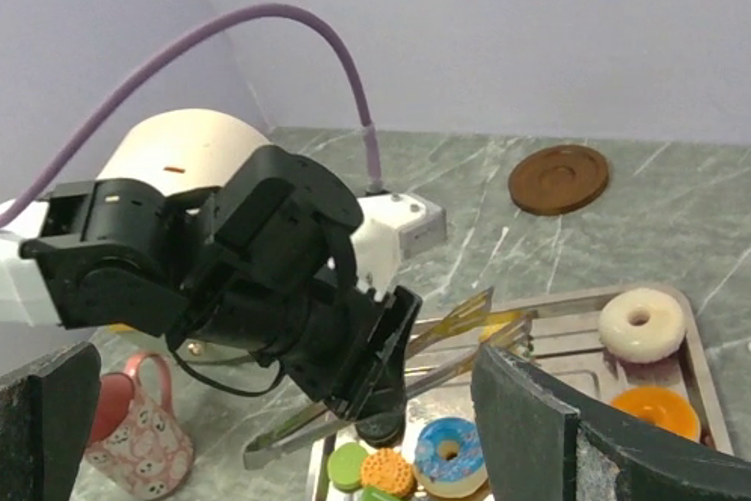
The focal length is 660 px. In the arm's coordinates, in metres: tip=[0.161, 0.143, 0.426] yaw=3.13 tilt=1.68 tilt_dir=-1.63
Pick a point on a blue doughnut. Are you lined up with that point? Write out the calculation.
Blue doughnut: at (450, 429)
Spot straight below the gripper: below the image
Error right in the image ≈ -0.030 m
Error up in the image ≈ 0.230 m
Image right, in the arm's axes = (cos(yaw), sin(yaw)) = (cos(3.13), sin(3.13)) = (-1.000, 0.012)
Image up, in the arm's axes = (-sin(yaw), cos(yaw)) = (-0.012, -1.000)
Move = error right × image right + error up × image up = -0.030 × (-1.000, 0.012) + 0.230 × (-0.012, -1.000) = (0.027, -0.230) m
Goal = tip + move = (0.161, 0.143) + (0.027, -0.230) = (0.188, -0.087) m
Length of the move = √(0.027² + (-0.230)²) = 0.232 m
Lined up (within 0.02 m)? 0.232 ≥ 0.02, so no
